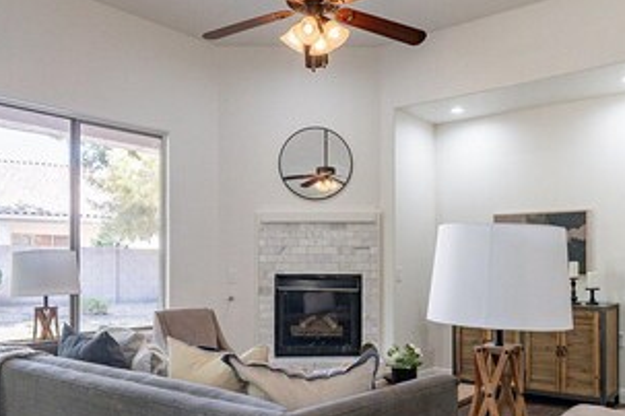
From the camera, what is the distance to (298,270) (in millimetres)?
5552

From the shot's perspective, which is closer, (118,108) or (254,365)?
(254,365)

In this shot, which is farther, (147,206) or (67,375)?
(147,206)

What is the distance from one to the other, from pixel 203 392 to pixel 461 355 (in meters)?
4.17

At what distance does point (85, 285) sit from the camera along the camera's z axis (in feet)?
16.1

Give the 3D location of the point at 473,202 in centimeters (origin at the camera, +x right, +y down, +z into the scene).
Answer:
(170, -3, 589)

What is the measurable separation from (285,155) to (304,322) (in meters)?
1.65

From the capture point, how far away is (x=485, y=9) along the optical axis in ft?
16.1

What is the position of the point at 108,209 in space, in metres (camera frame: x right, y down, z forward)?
(-1.75, 0.04, 5.13)

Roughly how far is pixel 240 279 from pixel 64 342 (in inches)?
116

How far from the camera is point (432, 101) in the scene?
17.8 feet

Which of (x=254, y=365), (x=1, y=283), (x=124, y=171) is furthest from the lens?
(x=124, y=171)

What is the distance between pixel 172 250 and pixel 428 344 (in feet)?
9.09

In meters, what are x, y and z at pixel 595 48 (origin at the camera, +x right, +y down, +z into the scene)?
(2.19, -1.22, 4.39)

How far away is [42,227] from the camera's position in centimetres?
471

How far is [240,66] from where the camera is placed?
19.2ft

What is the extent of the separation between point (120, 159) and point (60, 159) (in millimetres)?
507

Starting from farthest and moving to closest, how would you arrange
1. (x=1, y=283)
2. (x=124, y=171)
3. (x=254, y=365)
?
(x=124, y=171) > (x=1, y=283) > (x=254, y=365)

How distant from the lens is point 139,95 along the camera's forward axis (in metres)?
5.25

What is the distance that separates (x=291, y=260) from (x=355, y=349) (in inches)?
42.3

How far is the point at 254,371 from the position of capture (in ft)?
6.05

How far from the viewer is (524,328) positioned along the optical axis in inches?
60.0
